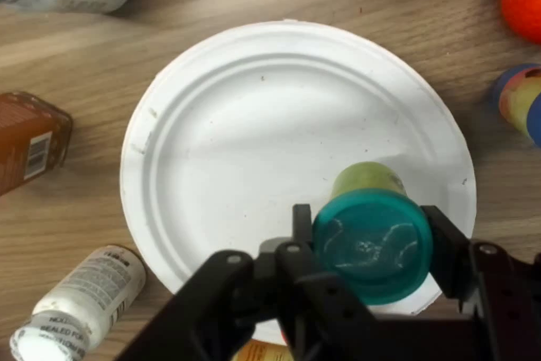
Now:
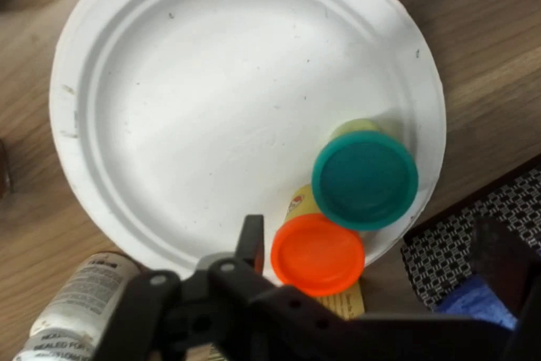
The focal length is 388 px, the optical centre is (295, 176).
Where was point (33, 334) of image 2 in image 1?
[39, 310]
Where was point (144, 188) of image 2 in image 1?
[183, 206]
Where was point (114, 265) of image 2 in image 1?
[127, 264]
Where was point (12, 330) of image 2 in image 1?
[1, 284]
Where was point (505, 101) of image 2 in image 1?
[523, 247]
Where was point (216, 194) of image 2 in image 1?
[244, 233]
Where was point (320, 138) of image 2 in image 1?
hidden
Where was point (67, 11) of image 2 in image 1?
[183, 42]
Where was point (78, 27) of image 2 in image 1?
[192, 64]
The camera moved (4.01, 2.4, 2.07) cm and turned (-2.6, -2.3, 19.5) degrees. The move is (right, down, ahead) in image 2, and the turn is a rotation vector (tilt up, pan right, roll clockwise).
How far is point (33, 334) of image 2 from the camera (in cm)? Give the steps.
In image 1: (39, 310)
Lens distortion: small
Without the rotation = (39, 310) rotated by (2.6, 2.3, -19.5) degrees = (118, 360)
Parallax in x = 118 - 33 = 85 px
Pixels from centre = 118 - 295 = -177 px
Depth = (focal length * move right - pixels from centre * move ahead) / parallax = (388 * 4.01 - (-177) * 2.07) / 85 = (1555.88 - (-366.39)) / 85 = 1922.27 / 85 = 22.6 cm
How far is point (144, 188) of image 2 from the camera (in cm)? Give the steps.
In image 1: (183, 206)
Lens distortion: small
Without the rotation = (183, 206) rotated by (2.6, 2.3, -19.5) degrees = (213, 221)
Parallax in x = 213 - 144 = 69 px
Pixels from centre = 213 - 295 = -82 px
Depth = (focal length * move right - pixels from centre * move ahead) / parallax = (388 * 4.01 - (-82) * 2.07) / 69 = (1555.88 - (-169.74)) / 69 = 1725.62 / 69 = 25.0 cm
